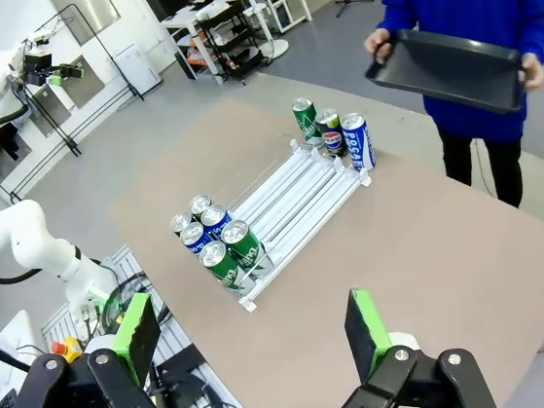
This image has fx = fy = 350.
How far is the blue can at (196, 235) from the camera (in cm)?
67.0
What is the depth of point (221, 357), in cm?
61.5
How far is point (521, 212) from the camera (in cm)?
54.4
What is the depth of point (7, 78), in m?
0.743
